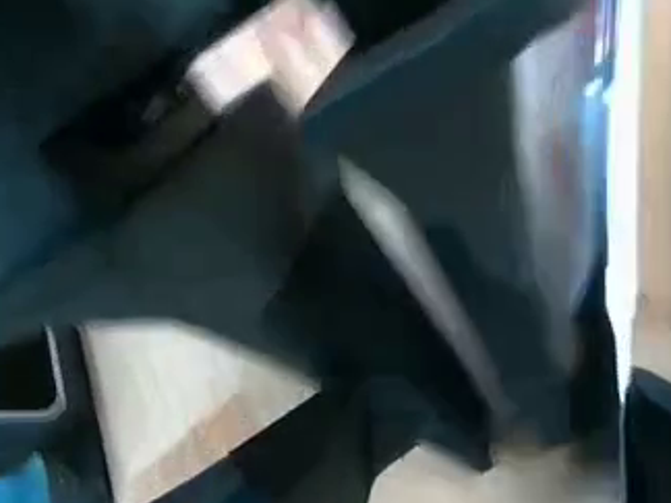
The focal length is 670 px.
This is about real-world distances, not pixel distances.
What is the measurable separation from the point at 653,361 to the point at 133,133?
7.7 cm

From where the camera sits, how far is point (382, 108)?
0.071m

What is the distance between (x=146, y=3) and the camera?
68 millimetres

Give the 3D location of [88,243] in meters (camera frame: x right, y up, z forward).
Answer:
(-0.027, 0.001, 0.080)

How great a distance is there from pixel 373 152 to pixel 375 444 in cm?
5.3

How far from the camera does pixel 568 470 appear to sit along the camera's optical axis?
3.91 inches

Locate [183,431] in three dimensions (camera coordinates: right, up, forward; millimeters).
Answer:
(-35, -42, 160)

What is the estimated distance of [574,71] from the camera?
113 millimetres

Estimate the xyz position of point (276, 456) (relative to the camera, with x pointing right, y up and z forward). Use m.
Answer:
(-0.006, -0.022, 0.073)

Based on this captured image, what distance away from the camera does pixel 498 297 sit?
0.089m

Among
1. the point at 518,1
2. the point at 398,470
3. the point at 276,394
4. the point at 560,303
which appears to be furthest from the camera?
the point at 276,394

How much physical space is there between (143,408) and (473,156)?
124 mm

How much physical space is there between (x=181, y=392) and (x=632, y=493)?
10.7cm

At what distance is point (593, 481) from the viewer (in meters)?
0.097

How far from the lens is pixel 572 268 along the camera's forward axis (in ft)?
0.314

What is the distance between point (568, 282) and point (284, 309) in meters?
0.041

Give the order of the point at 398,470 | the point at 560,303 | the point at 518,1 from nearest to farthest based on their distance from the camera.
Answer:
the point at 518,1 < the point at 560,303 < the point at 398,470

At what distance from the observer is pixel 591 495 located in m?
0.096

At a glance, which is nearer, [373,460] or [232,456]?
[232,456]

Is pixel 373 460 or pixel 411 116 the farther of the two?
pixel 373 460

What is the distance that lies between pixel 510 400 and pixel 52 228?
0.222 ft

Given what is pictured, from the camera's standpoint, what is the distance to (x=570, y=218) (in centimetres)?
9.8

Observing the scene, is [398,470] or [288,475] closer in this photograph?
[288,475]
